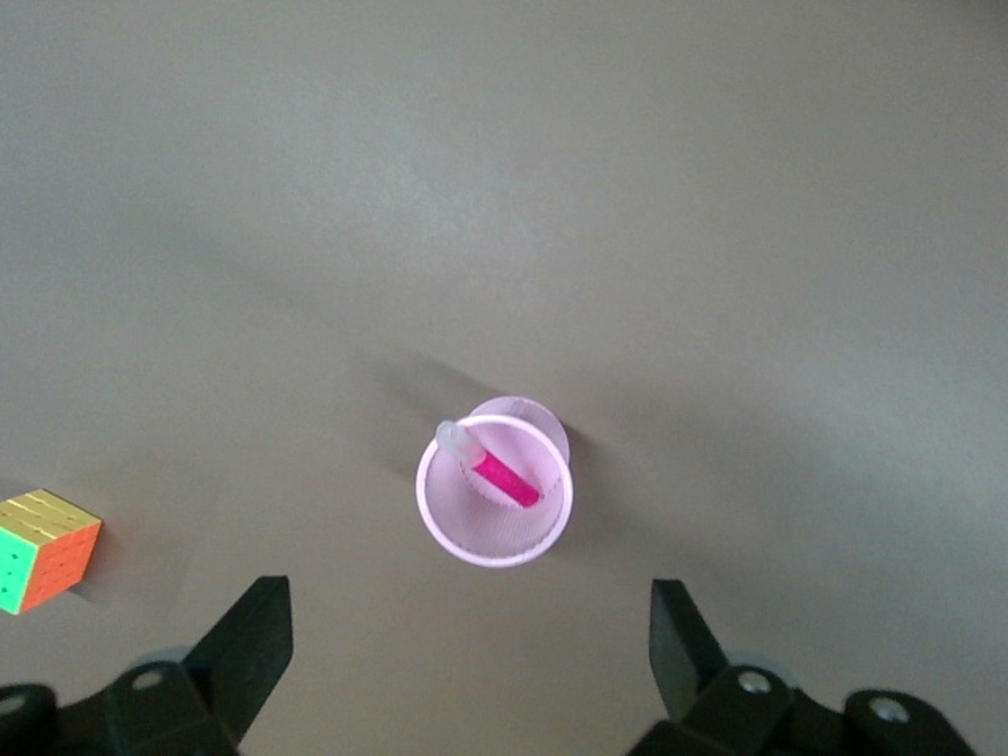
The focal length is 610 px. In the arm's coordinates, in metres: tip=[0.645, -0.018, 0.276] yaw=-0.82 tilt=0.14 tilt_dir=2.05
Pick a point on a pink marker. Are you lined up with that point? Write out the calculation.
Pink marker: pixel (452, 437)
Going straight down, the gripper lands at: (546, 452)
Offset right in the picture: about -0.041 m
Offset up in the picture: about 0.026 m
Picture right, in the arm's axes = (cos(yaw), sin(yaw)) = (cos(-0.82), sin(-0.82)) = (0.682, -0.731)
Picture up, in the arm's axes = (-sin(yaw), cos(yaw)) = (0.731, 0.682)
Move = offset right * picture right + offset up * picture up = -0.041 * (0.682, -0.731) + 0.026 * (0.731, 0.682) = (-0.009, 0.048) m
New position = tip + move = (0.645, -0.018) + (-0.009, 0.048) = (0.636, 0.030) m
Distance to move = sqrt((-0.009)^2 + 0.048^2) = 0.049 m
Lined up (within 0.02 m)? 0.049 >= 0.02, so no
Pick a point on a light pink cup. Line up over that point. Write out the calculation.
Light pink cup: pixel (474, 520)
Going straight down, the gripper lands at: (546, 452)
Offset right in the picture: about -0.044 m
Offset up in the picture: about -0.038 m
Picture right, in the arm's axes = (cos(yaw), sin(yaw)) = (cos(-0.82), sin(-0.82)) = (0.682, -0.731)
Picture up, in the arm's axes = (-sin(yaw), cos(yaw)) = (0.731, 0.682)
Move = offset right * picture right + offset up * picture up = -0.044 * (0.682, -0.731) + (-0.038) * (0.731, 0.682) = (-0.058, 0.006) m
New position = tip + move = (0.645, -0.018) + (-0.058, 0.006) = (0.587, -0.012) m
Distance to move = sqrt((-0.058)^2 + 0.006^2) = 0.058 m
Already lined up (within 0.02 m)? 0.058 >= 0.02, so no
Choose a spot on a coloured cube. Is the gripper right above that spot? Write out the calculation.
Coloured cube: pixel (48, 534)
Going straight down, the gripper lands at: (546, 452)
Offset right in the picture: about -0.370 m
Offset up in the picture: about -0.057 m
Picture right, in the arm's axes = (cos(yaw), sin(yaw)) = (cos(-0.82), sin(-0.82)) = (0.682, -0.731)
Picture up, in the arm's axes = (-sin(yaw), cos(yaw)) = (0.731, 0.682)
Move = offset right * picture right + offset up * picture up = -0.370 * (0.682, -0.731) + (-0.057) * (0.731, 0.682) = (-0.294, 0.232) m
New position = tip + move = (0.645, -0.018) + (-0.294, 0.232) = (0.351, 0.214) m
Distance to move = sqrt((-0.294)^2 + 0.232^2) = 0.375 m
Lined up (within 0.02 m)? 0.375 >= 0.02, so no
